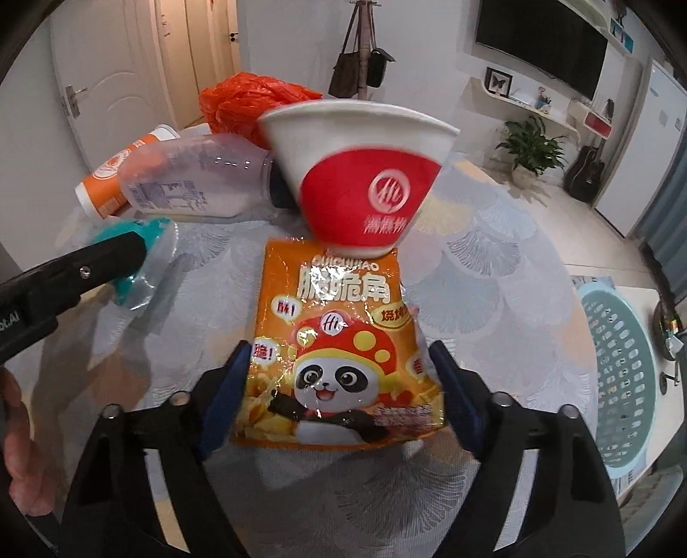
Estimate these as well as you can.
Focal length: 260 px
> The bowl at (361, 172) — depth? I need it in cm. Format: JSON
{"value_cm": 10.8}
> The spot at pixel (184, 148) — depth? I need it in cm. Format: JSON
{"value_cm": 13.7}
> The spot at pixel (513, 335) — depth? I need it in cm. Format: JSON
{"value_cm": 12.1}
